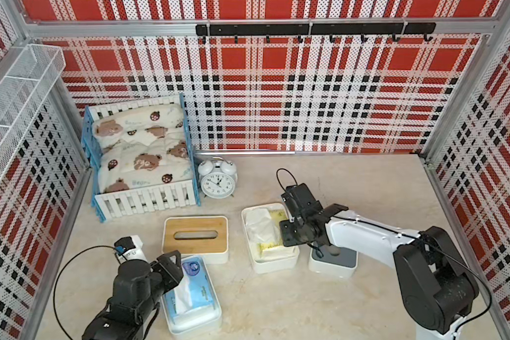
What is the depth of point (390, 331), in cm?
86.8
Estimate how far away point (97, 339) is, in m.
0.58
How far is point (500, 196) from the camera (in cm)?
94.1
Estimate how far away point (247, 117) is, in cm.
119.8
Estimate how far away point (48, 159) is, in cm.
105.8
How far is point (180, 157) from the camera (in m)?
1.10
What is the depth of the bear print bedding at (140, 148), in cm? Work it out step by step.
Opposite edges: (134, 110), (147, 186)
Actual size ≈ 24.0 cm
Size in pixels = √((147 − 134)² + (186 − 110)²) = 77 px
Focal length ≈ 360 px
Distance = focal length × actual size / size in pixels = 360 × 24.0 / 77 = 112.2 cm
